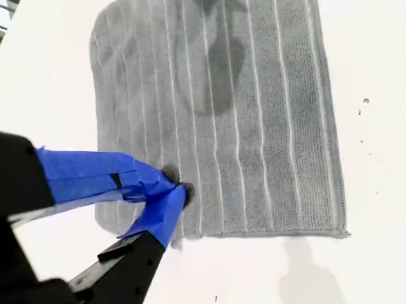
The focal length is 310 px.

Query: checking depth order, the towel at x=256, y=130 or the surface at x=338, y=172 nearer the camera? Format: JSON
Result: {"value": "surface at x=338, y=172"}
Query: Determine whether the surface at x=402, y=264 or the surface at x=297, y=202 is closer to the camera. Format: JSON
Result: {"value": "surface at x=402, y=264"}
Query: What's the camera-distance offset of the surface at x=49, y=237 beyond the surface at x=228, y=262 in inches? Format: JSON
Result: {"value_in": 8}
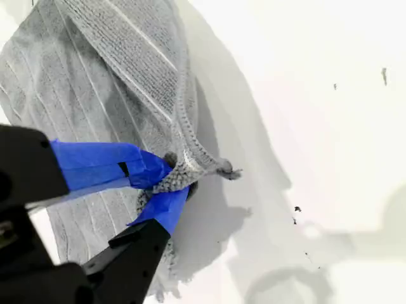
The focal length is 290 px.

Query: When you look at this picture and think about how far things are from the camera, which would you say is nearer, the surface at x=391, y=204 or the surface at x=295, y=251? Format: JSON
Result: {"value": "surface at x=391, y=204"}
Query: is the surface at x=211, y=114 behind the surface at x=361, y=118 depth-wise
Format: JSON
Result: {"value": true}
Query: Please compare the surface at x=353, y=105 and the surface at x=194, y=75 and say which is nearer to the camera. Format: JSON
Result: {"value": "surface at x=353, y=105"}
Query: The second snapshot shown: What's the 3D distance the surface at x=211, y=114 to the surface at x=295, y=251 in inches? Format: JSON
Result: {"value_in": 4}
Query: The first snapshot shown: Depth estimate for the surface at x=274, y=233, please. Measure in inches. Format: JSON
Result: {"value_in": 9}
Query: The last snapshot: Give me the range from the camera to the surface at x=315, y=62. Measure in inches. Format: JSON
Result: {"value_in": 6}
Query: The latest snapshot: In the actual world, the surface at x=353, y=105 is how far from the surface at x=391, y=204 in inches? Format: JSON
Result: {"value_in": 2}
